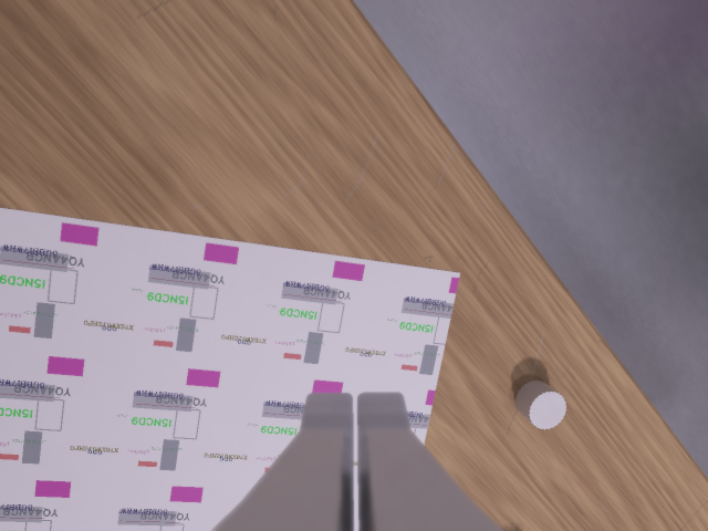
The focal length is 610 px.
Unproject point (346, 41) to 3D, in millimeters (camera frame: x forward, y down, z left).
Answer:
(232, -85, 3)

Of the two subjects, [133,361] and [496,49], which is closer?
[133,361]

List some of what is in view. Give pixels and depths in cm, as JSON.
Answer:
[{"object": "cap", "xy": [541, 404], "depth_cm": 26.8}]

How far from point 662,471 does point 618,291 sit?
754 mm

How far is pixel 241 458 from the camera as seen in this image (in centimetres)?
25.6

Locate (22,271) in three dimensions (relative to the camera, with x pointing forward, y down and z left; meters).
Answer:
(0.223, 0.002, 0.122)

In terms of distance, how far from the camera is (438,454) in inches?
10.89

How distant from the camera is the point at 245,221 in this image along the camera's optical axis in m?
0.24

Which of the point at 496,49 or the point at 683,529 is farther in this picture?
the point at 496,49

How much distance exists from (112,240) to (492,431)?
0.607 feet

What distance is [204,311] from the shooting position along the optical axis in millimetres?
240

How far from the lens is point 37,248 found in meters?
0.22

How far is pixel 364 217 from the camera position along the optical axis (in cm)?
24.7

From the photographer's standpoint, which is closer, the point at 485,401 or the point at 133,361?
the point at 133,361

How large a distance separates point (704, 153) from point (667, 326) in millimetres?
294

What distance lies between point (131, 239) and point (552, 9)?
0.84 metres

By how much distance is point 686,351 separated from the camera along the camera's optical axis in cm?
105.8

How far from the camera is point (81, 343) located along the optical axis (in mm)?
232
